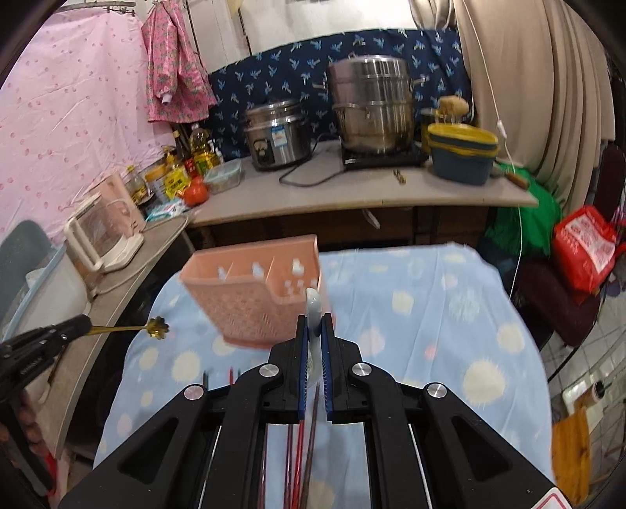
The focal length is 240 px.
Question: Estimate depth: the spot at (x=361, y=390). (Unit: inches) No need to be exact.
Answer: 3 in, roughly.

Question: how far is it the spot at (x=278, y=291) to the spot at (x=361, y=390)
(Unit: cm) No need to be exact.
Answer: roughly 27 cm

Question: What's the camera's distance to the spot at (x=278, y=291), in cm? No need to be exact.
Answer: 33 cm or so.

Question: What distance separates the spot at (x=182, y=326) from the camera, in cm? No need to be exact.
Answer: I'd estimate 41 cm.

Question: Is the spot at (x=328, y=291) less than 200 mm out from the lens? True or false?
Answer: false

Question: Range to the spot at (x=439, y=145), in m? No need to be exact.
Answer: The camera is 0.53 m from the spot at (x=439, y=145).

